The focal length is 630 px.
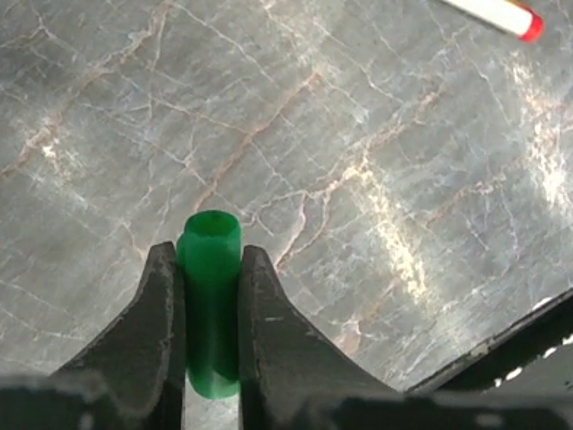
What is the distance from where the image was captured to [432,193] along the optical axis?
238 millimetres

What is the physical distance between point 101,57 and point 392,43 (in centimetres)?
8.8

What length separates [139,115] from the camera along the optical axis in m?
0.17

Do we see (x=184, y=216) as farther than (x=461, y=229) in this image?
No

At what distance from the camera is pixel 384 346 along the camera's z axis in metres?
0.28

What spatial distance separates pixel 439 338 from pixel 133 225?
160 millimetres

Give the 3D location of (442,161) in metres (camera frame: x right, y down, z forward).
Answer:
(0.055, -0.020, 0.231)

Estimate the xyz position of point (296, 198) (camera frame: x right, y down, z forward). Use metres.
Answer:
(0.003, -0.006, 0.214)

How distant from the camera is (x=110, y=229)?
0.19m

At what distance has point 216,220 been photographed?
12.2 centimetres

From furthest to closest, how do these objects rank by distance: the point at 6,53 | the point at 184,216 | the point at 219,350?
1. the point at 184,216
2. the point at 6,53
3. the point at 219,350

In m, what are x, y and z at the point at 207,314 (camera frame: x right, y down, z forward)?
(-0.016, 0.019, 0.123)

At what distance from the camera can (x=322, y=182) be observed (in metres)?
0.21

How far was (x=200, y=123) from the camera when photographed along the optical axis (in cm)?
18.4

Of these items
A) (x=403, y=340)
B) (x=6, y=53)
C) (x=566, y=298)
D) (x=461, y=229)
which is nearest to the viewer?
(x=6, y=53)

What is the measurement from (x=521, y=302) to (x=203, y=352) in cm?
21.4

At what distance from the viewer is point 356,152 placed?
0.699ft

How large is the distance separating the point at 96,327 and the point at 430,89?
13.7 cm

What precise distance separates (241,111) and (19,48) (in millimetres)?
65

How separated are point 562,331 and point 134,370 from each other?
11.85 inches

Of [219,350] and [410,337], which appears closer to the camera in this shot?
[219,350]

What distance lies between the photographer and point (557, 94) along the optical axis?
0.23 m

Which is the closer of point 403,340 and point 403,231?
point 403,231
